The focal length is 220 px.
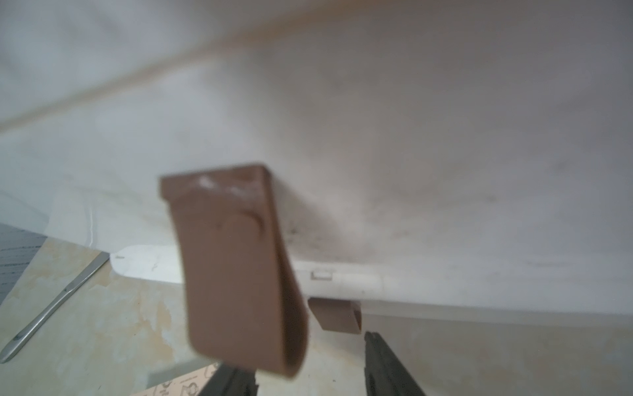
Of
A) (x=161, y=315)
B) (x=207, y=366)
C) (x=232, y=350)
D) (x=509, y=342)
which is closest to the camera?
(x=232, y=350)

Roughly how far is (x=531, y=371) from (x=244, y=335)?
0.151m

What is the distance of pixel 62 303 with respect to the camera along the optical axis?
250mm

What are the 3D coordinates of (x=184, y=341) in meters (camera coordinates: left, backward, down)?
(0.107, -0.184, 0.104)

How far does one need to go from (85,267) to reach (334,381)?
31.2 centimetres

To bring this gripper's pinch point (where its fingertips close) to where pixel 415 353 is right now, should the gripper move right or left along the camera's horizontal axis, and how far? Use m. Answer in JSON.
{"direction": "right", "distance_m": 0.060}

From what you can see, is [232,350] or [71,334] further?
[71,334]

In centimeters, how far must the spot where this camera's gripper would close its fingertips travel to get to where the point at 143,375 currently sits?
18.4

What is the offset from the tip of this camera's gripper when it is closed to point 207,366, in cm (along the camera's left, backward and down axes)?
(7.9, -7.1, 6.1)

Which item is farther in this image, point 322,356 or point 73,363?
point 73,363

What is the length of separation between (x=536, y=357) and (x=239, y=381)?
0.147 m

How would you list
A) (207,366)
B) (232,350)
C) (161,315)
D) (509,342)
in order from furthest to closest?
(161,315)
(207,366)
(509,342)
(232,350)

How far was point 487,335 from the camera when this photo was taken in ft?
0.405

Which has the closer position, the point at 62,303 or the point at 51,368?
the point at 51,368

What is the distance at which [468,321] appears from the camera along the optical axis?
128 mm

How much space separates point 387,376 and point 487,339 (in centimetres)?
9.4

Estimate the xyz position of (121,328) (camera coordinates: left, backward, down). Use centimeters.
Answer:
(18.2, -21.0, 10.9)

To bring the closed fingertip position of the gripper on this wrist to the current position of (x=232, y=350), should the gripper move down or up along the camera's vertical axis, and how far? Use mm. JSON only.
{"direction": "up", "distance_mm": 19}

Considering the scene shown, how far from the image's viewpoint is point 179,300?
0.659 feet

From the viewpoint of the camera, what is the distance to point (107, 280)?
244mm

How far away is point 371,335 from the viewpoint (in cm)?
8.9

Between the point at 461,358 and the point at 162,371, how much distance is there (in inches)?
8.55

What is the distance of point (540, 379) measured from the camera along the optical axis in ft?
0.363

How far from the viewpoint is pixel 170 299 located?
8.08 inches

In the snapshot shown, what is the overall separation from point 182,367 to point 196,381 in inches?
0.82

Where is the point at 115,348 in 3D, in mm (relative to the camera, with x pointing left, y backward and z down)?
(182, -204, 122)

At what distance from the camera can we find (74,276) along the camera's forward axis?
263 mm
